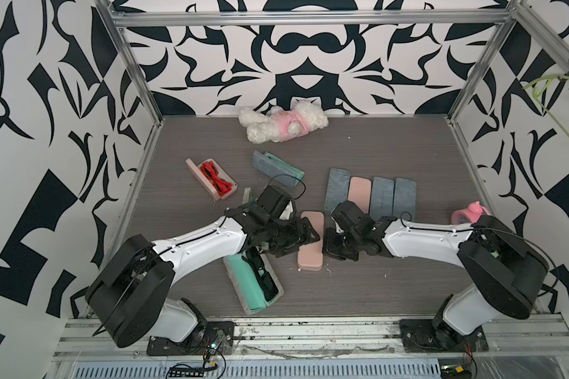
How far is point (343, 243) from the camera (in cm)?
77.0
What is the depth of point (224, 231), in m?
0.58
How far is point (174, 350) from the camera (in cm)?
72.9
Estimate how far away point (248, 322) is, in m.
0.78
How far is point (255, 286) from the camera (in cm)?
82.0
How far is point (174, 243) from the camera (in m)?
0.50
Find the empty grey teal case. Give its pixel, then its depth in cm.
(280, 170), 97.4 cm
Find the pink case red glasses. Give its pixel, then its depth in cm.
(220, 185), 101.7 cm
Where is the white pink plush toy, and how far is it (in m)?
(278, 124), 1.078 m
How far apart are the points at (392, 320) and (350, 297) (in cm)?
11.3
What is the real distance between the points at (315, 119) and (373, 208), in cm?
36.6
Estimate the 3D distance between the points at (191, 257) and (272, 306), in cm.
39.8
